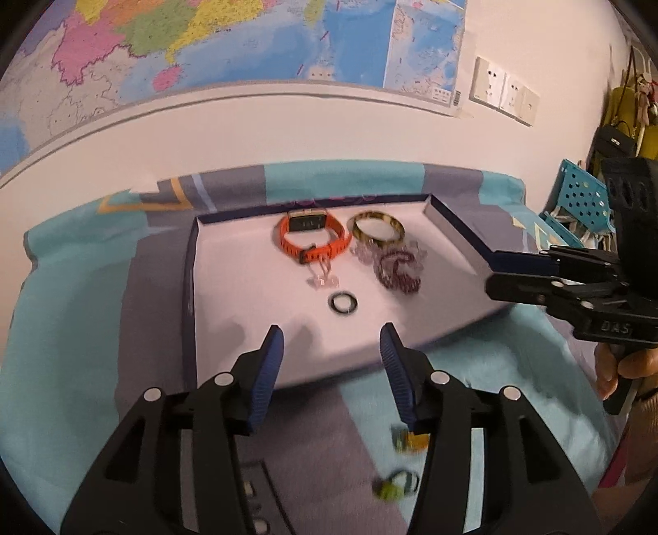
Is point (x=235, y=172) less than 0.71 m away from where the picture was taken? Yes
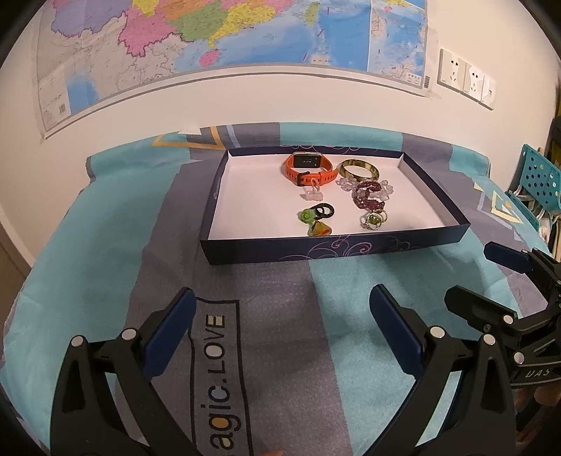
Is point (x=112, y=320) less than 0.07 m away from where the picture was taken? No
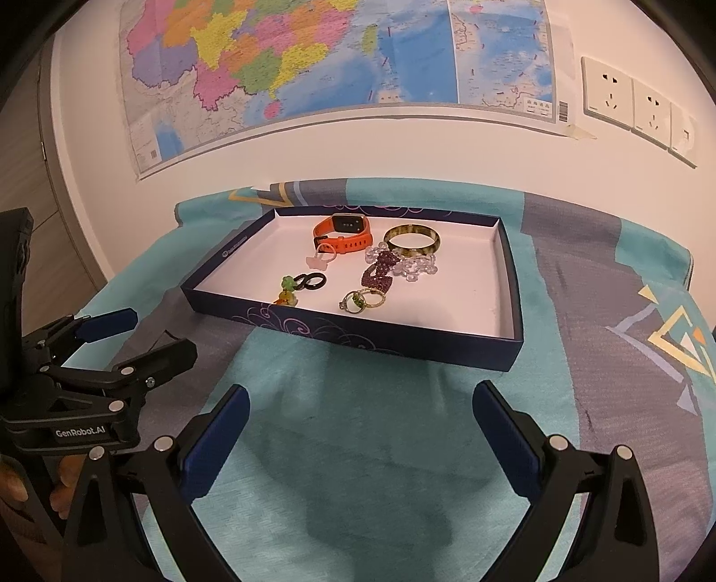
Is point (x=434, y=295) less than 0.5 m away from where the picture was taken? Yes
